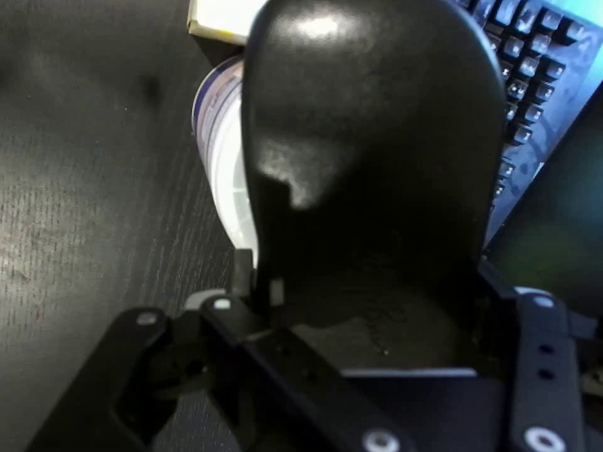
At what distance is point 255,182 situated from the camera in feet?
0.442

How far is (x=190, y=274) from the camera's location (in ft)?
1.386

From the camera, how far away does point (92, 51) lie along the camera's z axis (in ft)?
1.116

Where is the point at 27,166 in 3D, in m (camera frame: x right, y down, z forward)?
(-0.219, -0.048, 0.356)

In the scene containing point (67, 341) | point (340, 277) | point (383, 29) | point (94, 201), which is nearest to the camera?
point (383, 29)

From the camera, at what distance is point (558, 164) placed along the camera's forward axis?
0.389 metres

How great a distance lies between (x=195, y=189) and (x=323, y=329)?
0.281 metres

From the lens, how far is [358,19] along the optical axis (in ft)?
0.404

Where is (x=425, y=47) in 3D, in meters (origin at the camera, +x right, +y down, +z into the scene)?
(0.033, -0.048, 0.126)

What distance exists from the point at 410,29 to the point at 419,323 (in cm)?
8.6

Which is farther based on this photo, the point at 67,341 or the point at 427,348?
the point at 67,341

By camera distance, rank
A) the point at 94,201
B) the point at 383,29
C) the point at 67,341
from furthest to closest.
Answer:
1. the point at 67,341
2. the point at 94,201
3. the point at 383,29

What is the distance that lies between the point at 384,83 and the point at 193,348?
0.284 feet

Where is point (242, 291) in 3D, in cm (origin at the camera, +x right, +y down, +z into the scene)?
(-1.7, 1.9, 13.0)

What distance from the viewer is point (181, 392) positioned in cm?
11.5

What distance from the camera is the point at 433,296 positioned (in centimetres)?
14.8

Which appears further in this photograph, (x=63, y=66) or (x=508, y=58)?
(x=508, y=58)

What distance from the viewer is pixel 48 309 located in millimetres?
400

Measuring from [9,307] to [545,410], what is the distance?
0.432 m

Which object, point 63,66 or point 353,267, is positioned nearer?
point 353,267

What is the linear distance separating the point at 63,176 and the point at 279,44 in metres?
0.307

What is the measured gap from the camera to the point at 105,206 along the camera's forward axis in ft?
1.251

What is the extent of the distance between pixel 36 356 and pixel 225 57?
0.318 m
